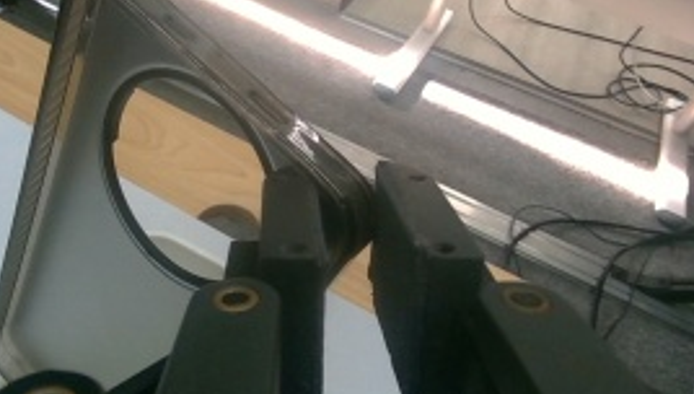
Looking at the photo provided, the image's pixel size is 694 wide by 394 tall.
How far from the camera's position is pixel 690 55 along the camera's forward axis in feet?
6.556

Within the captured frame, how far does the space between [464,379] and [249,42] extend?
156.9 cm

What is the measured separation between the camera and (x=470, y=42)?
178.4cm

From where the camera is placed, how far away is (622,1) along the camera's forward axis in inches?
59.80

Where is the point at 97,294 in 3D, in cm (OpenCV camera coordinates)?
(-7.5, 2.9, 16.1)

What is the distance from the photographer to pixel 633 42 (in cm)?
197.9

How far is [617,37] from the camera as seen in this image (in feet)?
6.533

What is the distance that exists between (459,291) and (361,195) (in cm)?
3.2

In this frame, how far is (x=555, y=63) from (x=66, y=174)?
1.857 m

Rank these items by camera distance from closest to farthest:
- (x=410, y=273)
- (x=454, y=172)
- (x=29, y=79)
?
(x=410, y=273) < (x=29, y=79) < (x=454, y=172)

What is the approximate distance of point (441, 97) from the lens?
1579 millimetres

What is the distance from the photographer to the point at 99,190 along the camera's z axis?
144mm

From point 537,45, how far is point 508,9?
0.197 metres

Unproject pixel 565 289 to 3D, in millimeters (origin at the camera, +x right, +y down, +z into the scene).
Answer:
(463, 196, 1257)

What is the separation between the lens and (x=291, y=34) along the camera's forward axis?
1614 mm

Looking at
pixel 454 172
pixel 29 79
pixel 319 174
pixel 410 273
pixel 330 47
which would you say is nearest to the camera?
pixel 410 273

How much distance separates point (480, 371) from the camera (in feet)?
0.250

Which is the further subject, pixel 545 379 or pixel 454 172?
pixel 454 172

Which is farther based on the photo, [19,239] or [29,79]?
[29,79]

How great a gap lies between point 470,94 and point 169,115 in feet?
4.145

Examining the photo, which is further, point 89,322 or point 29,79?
point 29,79

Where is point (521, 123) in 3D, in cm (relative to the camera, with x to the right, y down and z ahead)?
(47.1, -20.2, 158.3)

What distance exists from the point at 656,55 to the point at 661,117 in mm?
332
